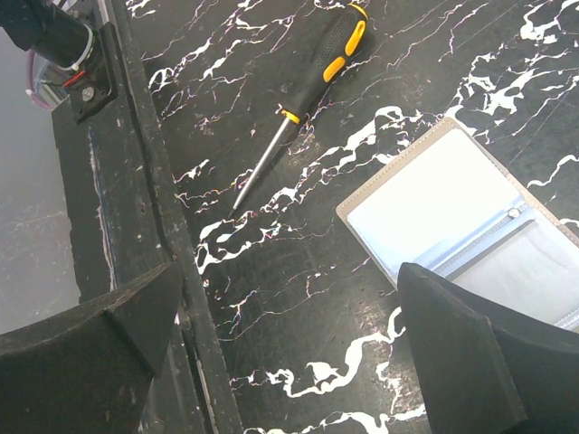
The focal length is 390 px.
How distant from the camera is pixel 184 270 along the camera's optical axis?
1.185 feet

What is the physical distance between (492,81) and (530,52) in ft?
0.096

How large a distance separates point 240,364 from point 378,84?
248 mm

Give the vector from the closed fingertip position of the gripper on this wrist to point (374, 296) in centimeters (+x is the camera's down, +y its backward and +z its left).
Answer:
(3.5, -12.5, -6.0)

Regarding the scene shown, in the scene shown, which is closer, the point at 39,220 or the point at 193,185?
the point at 193,185

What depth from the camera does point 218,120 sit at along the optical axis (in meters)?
0.382

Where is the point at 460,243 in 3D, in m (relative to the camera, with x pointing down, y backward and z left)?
(0.017, -0.248, -0.109)

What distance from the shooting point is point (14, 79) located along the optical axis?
0.599m

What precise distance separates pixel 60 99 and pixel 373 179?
455mm

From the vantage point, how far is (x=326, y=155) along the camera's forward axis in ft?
1.042

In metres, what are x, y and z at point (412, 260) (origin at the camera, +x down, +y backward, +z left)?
(0.029, -0.258, -0.081)

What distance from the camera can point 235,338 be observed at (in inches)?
12.52

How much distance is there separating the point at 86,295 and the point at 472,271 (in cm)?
37.1

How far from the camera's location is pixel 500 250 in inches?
9.15

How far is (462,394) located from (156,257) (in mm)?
336

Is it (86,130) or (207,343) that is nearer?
(207,343)

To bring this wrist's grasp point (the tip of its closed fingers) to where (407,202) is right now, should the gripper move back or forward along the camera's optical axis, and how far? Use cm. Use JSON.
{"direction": "forward", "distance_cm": 11.4}

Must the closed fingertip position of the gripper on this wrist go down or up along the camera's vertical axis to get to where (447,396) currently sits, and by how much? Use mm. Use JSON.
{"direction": "down", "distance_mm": 27}

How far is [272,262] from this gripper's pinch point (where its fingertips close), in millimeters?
171

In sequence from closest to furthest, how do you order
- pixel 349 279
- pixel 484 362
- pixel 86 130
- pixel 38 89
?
1. pixel 484 362
2. pixel 349 279
3. pixel 86 130
4. pixel 38 89

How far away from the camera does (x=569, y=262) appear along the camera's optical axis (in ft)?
0.699

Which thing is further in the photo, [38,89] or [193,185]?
[38,89]

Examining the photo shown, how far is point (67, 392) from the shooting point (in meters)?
0.075

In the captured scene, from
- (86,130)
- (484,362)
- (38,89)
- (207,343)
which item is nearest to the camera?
(484,362)

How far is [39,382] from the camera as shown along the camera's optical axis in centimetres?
6.7

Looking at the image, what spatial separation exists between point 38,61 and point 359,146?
52.6 centimetres

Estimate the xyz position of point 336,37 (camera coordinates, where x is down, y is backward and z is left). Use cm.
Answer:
(-14.0, -30.6, -3.7)
